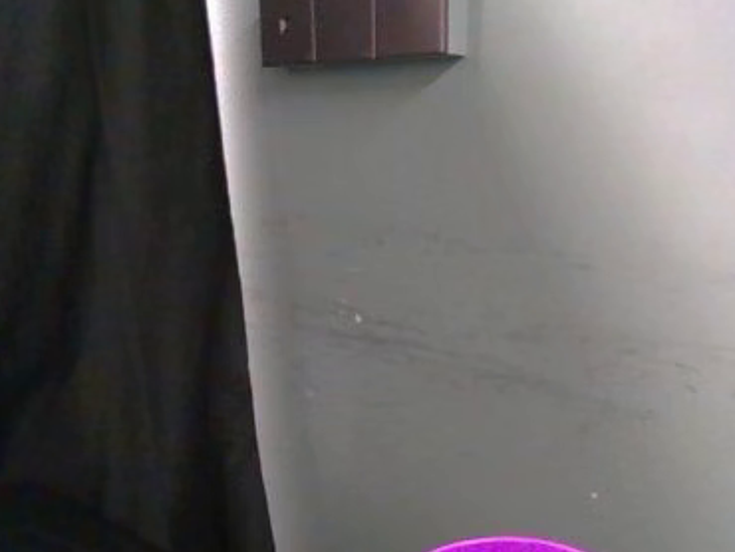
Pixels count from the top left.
Operator: please estimate depth for the spot at x=80, y=143
In inches, please. No need to be exact.
Robot: 37
Operator: Checking: how far is the spot at x=432, y=473 from my camera right now? In inches, please. No need to be exact.
Robot: 35
Operator: Let me know the depth of the spot at x=386, y=209. In inches, please. No need to be exact.
Robot: 35
Operator: Determine whether the spot at x=255, y=348 is positioned farther from the camera than the spot at x=62, y=94. (Y/N)
Robot: Y
Operator: Quick one: the spot at x=22, y=36 or the spot at x=732, y=189, which is farther out from the camera?
Robot: spot at x=22, y=36
Operator: Between the spot at x=22, y=36 and the spot at x=80, y=143, what's the distance? In inches, please. No need to be exact.
Robot: 5
